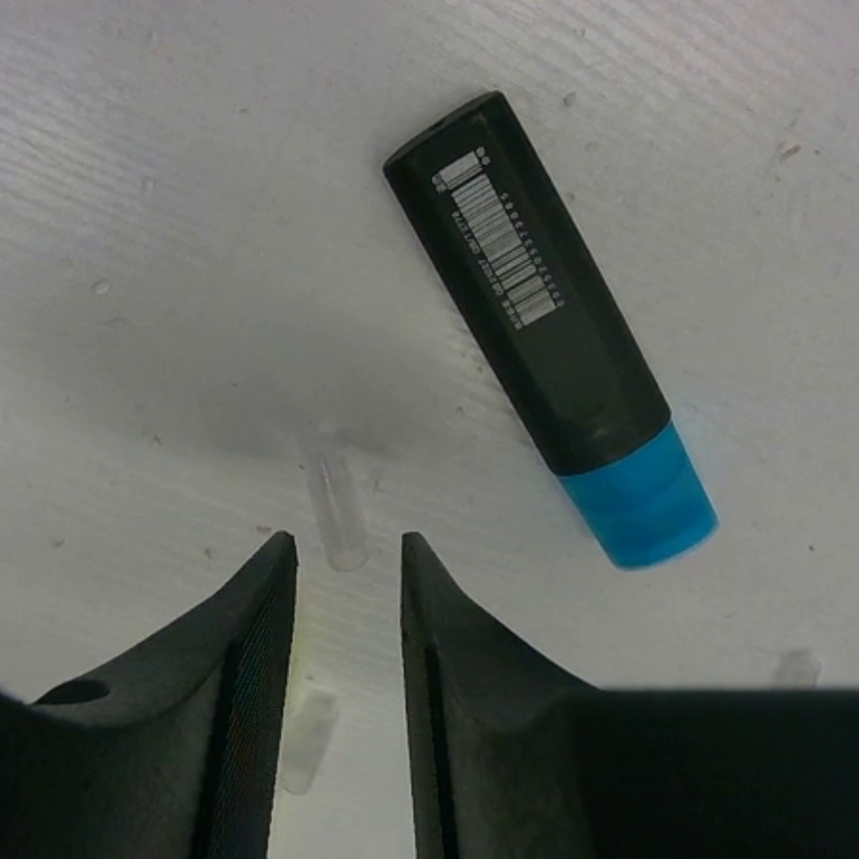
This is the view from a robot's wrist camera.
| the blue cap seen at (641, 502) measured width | 2.5 cm |
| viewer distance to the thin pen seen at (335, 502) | 17.6 cm |
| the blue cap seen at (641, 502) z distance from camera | 15.8 cm |
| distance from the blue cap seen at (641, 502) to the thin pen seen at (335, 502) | 6.8 cm |
